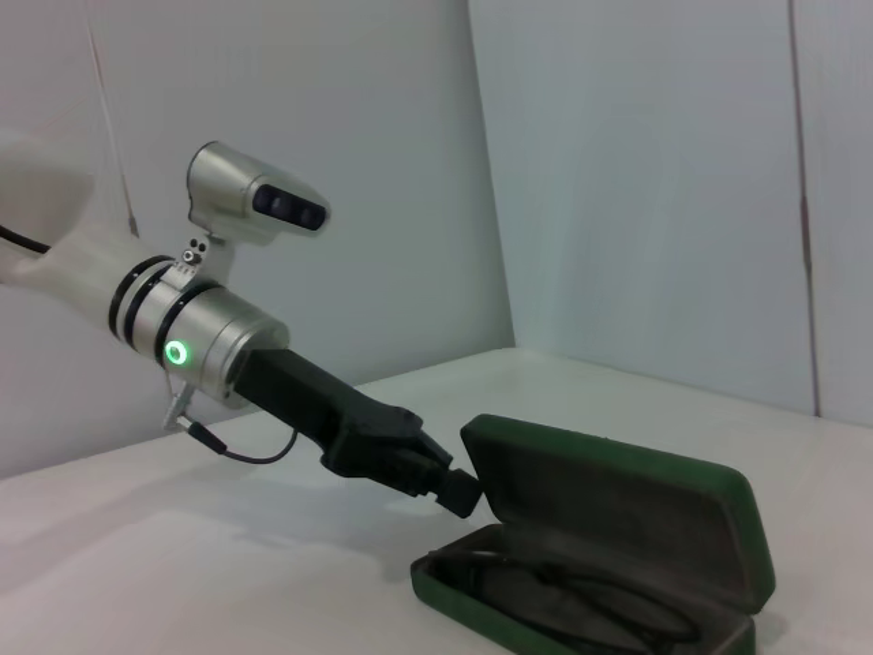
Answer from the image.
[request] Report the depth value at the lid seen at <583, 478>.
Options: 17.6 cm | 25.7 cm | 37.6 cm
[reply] 37.6 cm
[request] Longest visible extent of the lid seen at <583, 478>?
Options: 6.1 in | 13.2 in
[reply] 6.1 in
